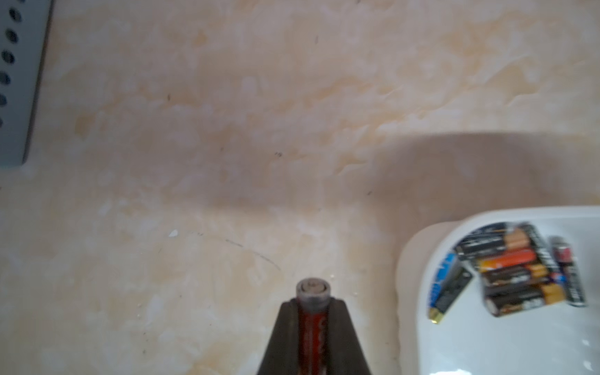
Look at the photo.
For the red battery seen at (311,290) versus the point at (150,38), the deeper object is the point at (150,38).
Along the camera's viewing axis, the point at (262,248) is 183 mm out.
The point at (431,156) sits 183 mm from the camera.
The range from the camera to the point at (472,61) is 187 mm.
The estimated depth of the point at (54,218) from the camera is 190 mm.
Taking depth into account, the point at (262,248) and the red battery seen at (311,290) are 108 mm apart.
